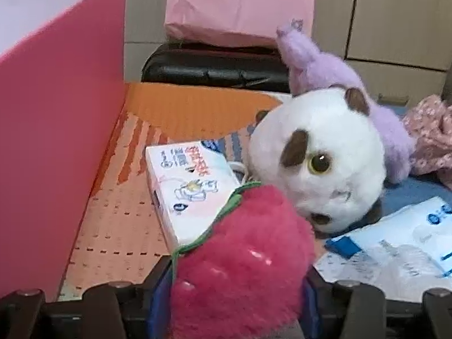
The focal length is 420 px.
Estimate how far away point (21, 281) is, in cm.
12.4
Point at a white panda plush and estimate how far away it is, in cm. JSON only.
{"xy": [320, 157], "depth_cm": 18.8}
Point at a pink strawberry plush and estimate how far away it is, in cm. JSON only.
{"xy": [242, 270], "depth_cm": 12.5}
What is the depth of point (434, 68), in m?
1.099
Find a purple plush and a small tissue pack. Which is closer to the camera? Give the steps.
Purple plush: pixel (313, 68), depth ~ 25.4 cm
Small tissue pack: pixel (185, 185), depth ~ 21.2 cm
Depths: 21.2 < 25.4
Closer to the camera: small tissue pack
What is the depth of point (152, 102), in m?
0.347
